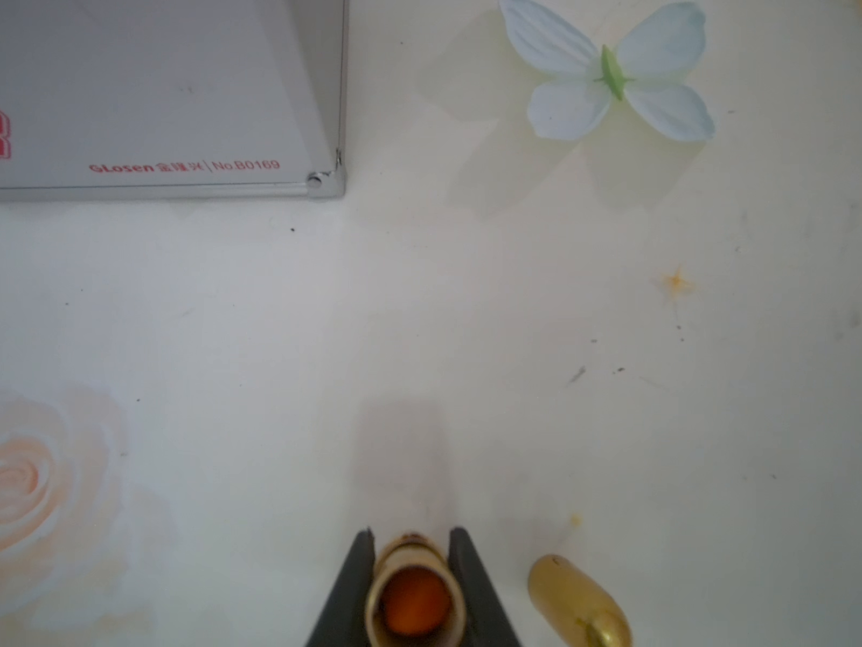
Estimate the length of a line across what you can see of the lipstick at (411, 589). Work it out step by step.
Actual span: about 1.7 cm
Endpoints: (369, 589), (460, 589)
Span in pixels = 460 - 369 = 91 px
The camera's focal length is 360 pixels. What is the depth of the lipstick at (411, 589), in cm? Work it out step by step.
Distance from the camera = focal length * actual span / span in pixels = 360 * 1.7 / 91 = 6.7 cm
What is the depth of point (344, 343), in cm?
15.0
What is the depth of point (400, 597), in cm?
6.8
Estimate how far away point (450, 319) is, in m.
0.15
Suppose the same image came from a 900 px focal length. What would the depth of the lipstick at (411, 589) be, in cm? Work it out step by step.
Distance from the camera = focal length * actual span / span in pixels = 900 * 1.7 / 91 = 16.8 cm
